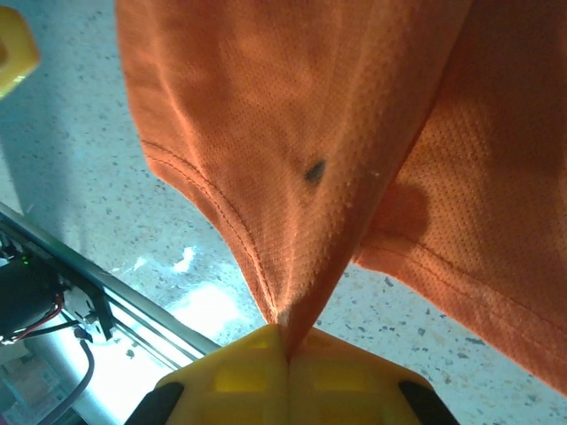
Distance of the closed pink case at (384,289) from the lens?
Not in this picture
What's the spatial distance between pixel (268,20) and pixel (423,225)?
76 millimeters
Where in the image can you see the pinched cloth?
(291,115)
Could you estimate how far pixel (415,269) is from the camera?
110 millimeters
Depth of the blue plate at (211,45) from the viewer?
Blue plate not visible
